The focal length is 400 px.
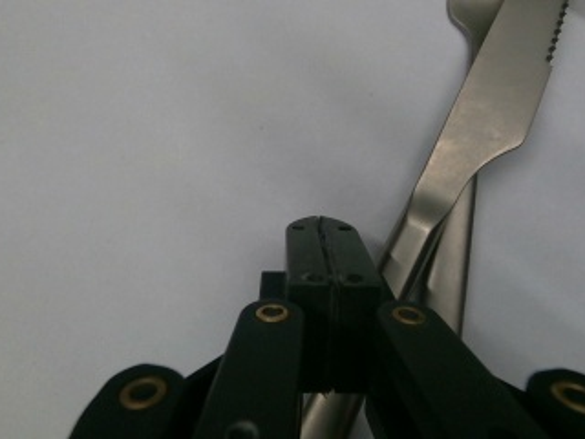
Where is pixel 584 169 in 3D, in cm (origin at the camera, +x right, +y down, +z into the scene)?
(8.1, -1.4, 11.3)

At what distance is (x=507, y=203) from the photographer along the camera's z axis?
11.2 centimetres

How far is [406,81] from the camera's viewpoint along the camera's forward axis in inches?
4.89

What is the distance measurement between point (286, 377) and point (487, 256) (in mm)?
76

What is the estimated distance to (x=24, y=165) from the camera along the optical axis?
0.125 m

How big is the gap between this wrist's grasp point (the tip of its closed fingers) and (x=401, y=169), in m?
0.034

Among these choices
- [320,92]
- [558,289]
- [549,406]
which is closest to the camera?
[549,406]

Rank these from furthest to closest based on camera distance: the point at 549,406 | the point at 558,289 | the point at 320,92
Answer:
the point at 320,92 > the point at 558,289 > the point at 549,406

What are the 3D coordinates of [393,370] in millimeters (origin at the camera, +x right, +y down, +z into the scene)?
(16, 23, 62)

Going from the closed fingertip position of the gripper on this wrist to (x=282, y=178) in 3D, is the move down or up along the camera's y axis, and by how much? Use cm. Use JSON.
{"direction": "up", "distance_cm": 1.9}

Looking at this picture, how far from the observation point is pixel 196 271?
11.2 cm

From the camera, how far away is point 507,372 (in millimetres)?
100

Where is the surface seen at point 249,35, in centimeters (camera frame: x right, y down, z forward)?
(-1.5, -6.2, 13.3)

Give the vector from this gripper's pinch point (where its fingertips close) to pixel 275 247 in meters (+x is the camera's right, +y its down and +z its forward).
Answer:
(-0.009, 0.001, 0.000)

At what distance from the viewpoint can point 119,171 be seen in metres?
0.122

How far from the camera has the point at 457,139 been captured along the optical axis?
113mm

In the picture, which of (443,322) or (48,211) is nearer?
(443,322)

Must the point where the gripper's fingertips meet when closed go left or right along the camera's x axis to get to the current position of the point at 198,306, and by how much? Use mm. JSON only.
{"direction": "left", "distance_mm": 31}

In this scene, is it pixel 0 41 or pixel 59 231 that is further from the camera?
pixel 0 41

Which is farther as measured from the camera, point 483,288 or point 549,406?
point 483,288

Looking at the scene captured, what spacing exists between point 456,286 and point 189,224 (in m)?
0.076

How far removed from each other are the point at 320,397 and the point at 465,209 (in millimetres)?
63

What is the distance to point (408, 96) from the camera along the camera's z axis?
0.403 ft

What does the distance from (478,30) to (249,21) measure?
0.074 metres

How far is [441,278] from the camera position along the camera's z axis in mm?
107

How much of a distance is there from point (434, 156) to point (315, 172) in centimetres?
3.4

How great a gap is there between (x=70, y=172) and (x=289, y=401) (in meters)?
0.108
